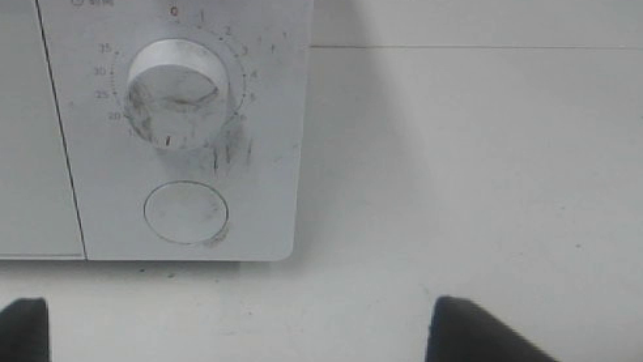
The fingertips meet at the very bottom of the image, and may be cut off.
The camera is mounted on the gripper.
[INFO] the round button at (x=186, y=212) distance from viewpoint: 10.9 inches.
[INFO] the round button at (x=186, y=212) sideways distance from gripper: 0.8 inches to the left.
